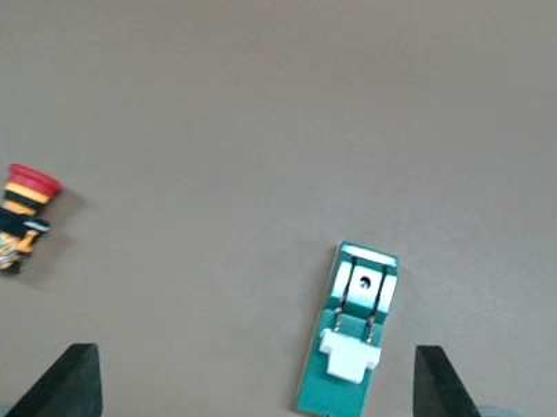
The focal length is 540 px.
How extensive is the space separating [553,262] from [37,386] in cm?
38.8

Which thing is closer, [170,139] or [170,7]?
[170,139]

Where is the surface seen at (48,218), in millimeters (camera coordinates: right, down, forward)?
(-175, 7, 417)

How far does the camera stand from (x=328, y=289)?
377 millimetres

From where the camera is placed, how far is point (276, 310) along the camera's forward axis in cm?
39.9

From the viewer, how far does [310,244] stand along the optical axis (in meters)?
0.412

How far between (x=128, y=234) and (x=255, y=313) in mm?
114

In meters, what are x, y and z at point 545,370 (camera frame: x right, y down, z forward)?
(0.195, 0.119, 0.387)

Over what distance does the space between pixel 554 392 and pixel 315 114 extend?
0.909ft

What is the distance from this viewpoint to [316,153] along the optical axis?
0.430 meters

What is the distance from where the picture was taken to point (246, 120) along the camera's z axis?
43.8 cm

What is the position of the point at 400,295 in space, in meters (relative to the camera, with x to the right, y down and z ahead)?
(0.092, 0.065, 0.401)

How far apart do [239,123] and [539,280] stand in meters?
0.266

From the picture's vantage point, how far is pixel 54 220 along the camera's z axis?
1.365 feet

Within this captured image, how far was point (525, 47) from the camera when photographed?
0.456 metres

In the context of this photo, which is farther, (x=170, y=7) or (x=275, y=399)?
(x=170, y=7)

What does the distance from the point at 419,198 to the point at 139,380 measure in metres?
0.249

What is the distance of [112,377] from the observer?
1.272 feet

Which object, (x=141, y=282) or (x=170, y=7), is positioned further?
(x=170, y=7)

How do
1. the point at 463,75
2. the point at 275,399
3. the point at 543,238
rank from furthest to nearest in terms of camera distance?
the point at 463,75 > the point at 543,238 > the point at 275,399

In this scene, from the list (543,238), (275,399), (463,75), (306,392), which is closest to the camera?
(306,392)

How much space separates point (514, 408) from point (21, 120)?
438 mm

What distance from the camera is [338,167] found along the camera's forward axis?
0.427 m
